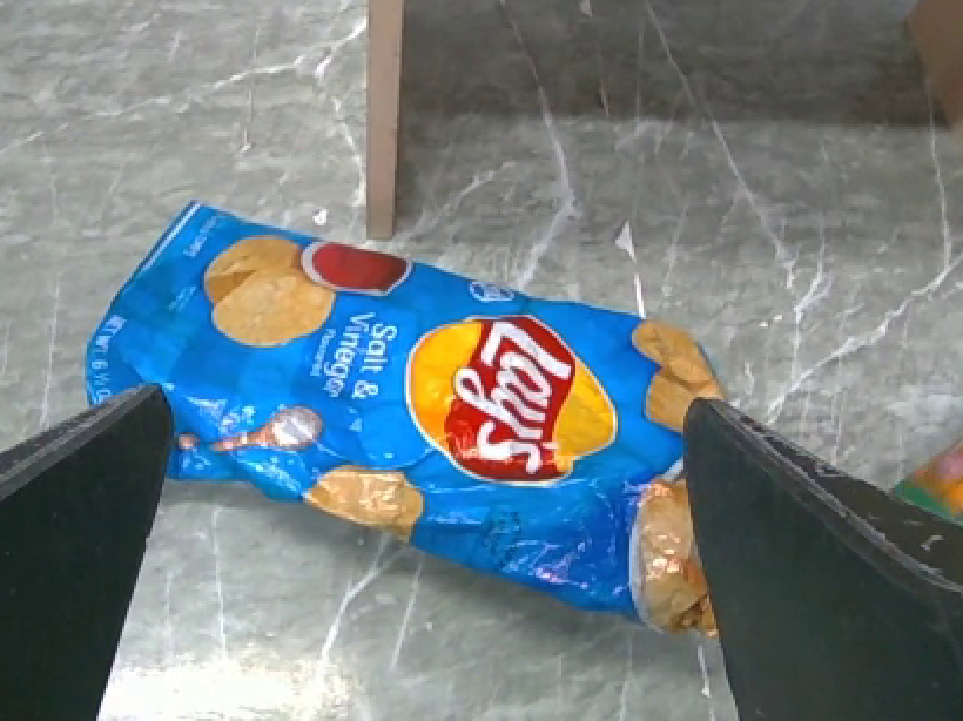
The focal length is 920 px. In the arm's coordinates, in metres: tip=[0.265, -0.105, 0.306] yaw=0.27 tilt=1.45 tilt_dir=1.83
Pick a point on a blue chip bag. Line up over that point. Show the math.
Blue chip bag: pixel (492, 423)
Going straight down, the gripper lands at: (366, 710)
Error right in the image ~ 0.044 m
Error up in the image ~ 0.104 m
Image right, in the arm's axes = (cos(yaw), sin(yaw)) = (cos(0.27), sin(0.27)) = (0.964, 0.267)
Image up, in the arm's axes = (-sin(yaw), cos(yaw)) = (-0.267, 0.964)
Move = error right * image right + error up * image up = 0.044 * (0.964, 0.267) + 0.104 * (-0.267, 0.964) = (0.015, 0.112) m
Goal = tip + move = (0.265, -0.105) + (0.015, 0.112) = (0.280, 0.007) m
Distance to move = sqrt(0.015**2 + 0.112**2) = 0.113 m
Lined up before the move (within 0.02 m)? 0.113 >= 0.02, so no
